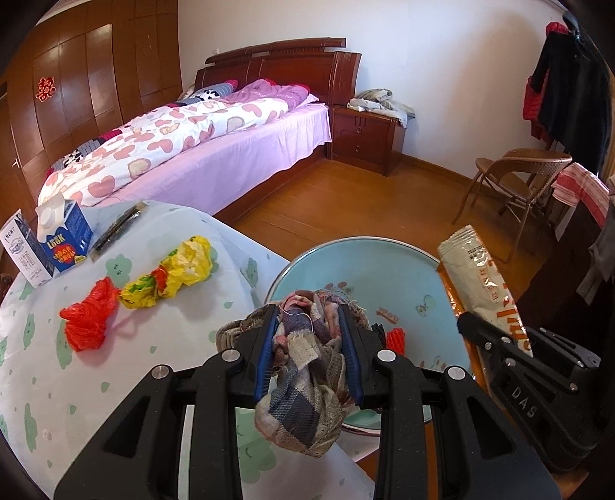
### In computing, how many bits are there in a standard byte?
Eight bits

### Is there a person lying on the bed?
No, nobody is lying on the bed.

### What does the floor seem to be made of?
The floor seems to be made of wood.

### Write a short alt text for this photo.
Gripper holding plaid cloth in a bedroom

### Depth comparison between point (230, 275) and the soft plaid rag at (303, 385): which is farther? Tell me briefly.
point (230, 275)

